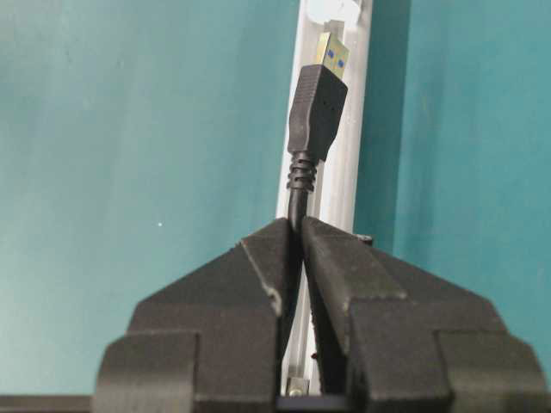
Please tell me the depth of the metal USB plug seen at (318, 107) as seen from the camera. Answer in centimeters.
approx. 15.8 cm

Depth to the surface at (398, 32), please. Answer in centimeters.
approx. 25.3 cm

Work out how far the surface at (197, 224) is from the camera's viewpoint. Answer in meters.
approx. 0.236 m

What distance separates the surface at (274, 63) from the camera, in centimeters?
approx. 25.2 cm

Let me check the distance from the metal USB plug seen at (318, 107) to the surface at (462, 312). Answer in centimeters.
approx. 9.4 cm

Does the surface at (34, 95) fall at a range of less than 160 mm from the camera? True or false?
false

